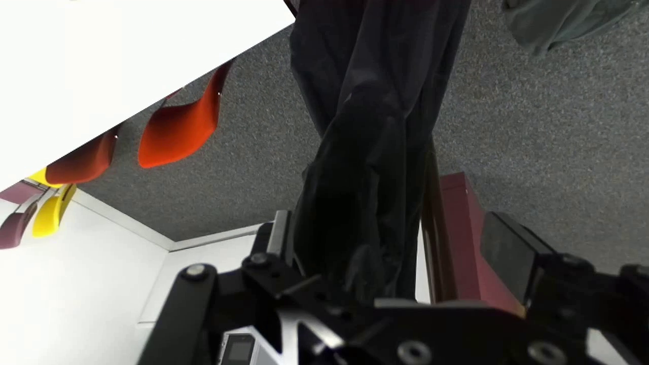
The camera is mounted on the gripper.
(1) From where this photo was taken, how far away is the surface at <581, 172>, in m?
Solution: 2.1 m.
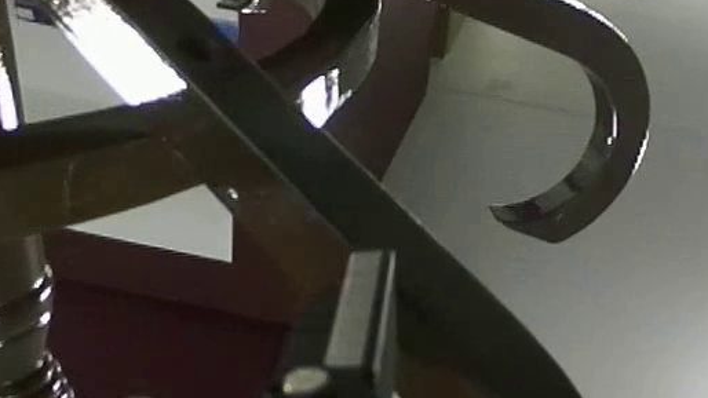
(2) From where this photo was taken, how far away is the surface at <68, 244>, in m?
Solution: 2.1 m.
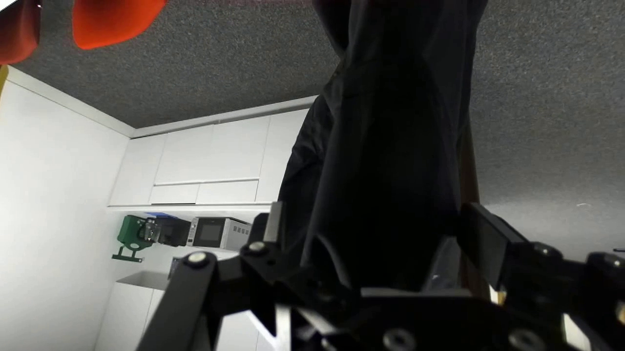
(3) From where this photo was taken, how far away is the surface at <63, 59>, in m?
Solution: 2.5 m.
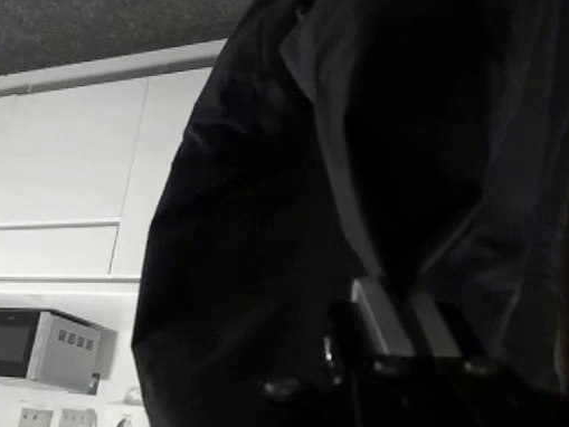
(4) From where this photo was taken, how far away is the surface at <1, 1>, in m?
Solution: 2.5 m.
